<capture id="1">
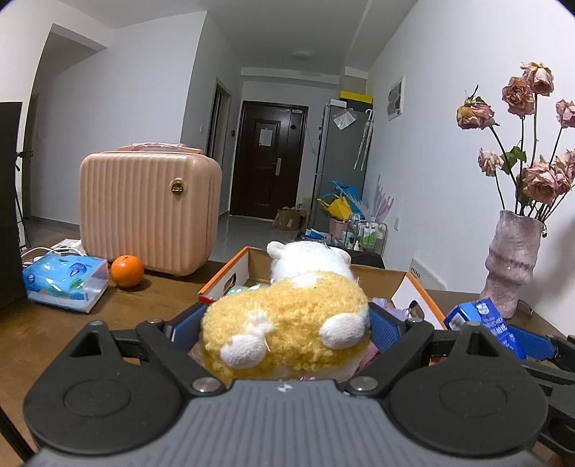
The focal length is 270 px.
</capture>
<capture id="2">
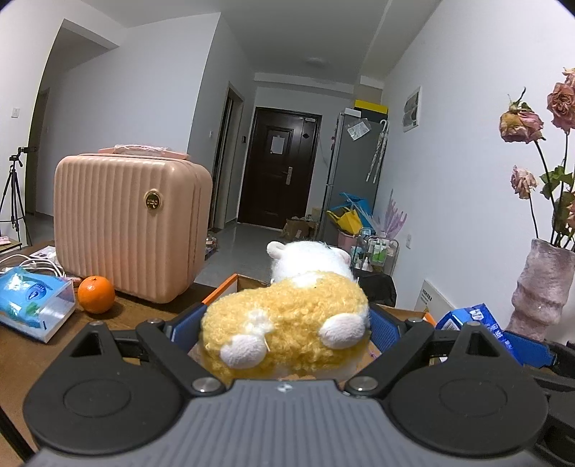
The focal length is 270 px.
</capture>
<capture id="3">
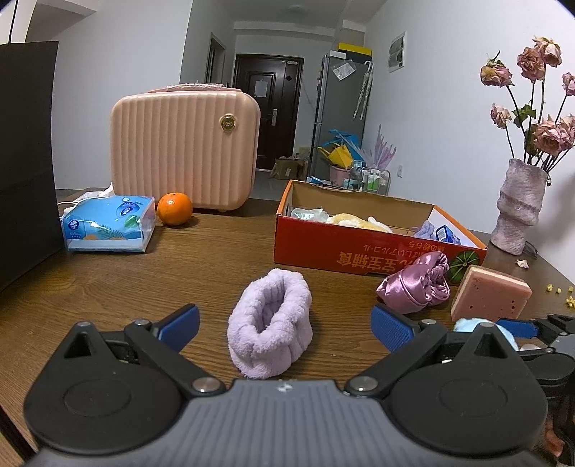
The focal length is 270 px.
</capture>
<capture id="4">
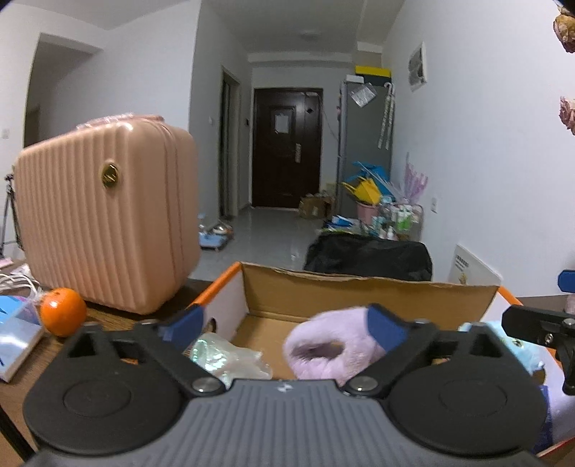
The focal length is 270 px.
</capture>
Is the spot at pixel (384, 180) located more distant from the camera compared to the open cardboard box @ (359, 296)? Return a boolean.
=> true
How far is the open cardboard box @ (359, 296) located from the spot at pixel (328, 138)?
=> 4.40 m
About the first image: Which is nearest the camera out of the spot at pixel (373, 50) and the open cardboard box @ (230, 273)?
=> the open cardboard box @ (230, 273)
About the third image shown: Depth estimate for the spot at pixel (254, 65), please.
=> 3.98 m
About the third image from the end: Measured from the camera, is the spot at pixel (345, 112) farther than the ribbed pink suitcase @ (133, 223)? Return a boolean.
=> true
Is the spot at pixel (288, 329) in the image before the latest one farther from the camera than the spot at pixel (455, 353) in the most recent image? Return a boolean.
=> true
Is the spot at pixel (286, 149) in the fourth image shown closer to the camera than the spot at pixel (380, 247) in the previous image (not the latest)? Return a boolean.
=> false
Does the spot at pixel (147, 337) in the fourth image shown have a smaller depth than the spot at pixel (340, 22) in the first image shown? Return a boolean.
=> true
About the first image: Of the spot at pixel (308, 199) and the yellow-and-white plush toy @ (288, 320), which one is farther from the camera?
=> the spot at pixel (308, 199)
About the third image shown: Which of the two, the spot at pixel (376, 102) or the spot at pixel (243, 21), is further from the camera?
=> the spot at pixel (243, 21)
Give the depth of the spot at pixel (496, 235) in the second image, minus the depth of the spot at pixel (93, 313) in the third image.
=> 0.57 m
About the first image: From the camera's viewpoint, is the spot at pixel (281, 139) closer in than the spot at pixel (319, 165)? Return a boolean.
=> false
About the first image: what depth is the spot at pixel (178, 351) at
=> 0.08 m
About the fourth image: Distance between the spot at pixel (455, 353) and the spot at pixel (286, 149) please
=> 4.61 m
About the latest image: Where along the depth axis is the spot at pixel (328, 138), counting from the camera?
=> 4.27 m
